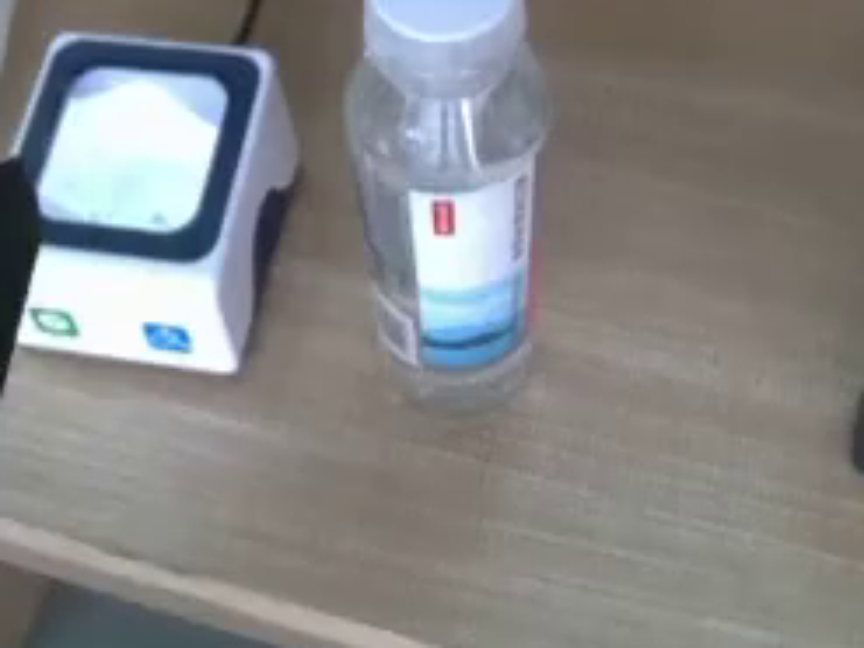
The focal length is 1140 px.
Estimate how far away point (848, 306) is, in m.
0.457
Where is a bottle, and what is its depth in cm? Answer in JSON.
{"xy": [449, 89], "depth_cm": 28.7}
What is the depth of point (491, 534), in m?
0.414
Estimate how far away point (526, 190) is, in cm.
32.7
